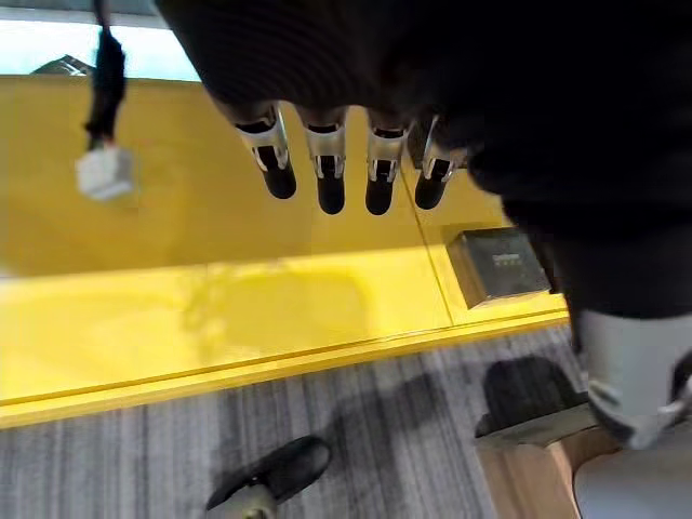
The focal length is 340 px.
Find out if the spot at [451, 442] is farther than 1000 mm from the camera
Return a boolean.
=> false
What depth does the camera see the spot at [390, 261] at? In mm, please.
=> The depth is 422 mm.
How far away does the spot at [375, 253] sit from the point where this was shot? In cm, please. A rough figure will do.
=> The spot at [375, 253] sits about 43 cm away.
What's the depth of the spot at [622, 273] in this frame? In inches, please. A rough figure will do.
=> The camera is 3 in from the spot at [622, 273].
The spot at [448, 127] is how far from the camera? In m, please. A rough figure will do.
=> Its depth is about 0.07 m.
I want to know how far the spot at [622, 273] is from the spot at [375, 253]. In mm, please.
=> That's roughly 359 mm.
